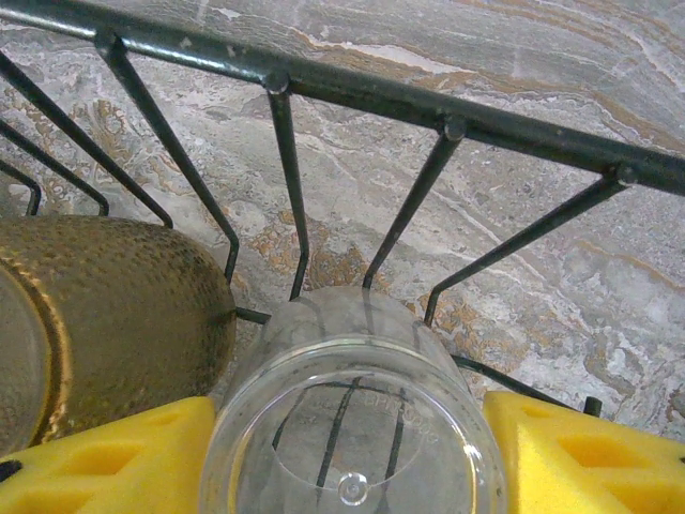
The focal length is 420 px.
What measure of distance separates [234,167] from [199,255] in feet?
0.192

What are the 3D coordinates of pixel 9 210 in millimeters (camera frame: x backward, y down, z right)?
(-175, -20, -142)

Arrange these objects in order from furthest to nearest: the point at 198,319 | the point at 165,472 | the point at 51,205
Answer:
the point at 51,205
the point at 198,319
the point at 165,472

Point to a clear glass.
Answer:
[353, 418]

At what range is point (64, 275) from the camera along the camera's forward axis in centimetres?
7.9

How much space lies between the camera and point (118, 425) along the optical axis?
0.250ft

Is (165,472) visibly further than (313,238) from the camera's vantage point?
No

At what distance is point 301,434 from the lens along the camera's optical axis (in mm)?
83

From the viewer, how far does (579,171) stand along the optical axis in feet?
0.583

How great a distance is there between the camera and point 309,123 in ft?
0.581

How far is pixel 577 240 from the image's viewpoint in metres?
0.177

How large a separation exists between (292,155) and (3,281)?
0.055 m

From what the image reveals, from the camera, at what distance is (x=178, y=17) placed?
17.7cm

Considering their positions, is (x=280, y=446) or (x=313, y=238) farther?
(x=313, y=238)

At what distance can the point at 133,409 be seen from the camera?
0.299 ft

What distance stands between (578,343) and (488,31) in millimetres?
139

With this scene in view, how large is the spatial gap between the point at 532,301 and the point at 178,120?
0.554 feet

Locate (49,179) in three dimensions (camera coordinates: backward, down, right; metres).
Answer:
(-0.176, -0.033, -0.125)
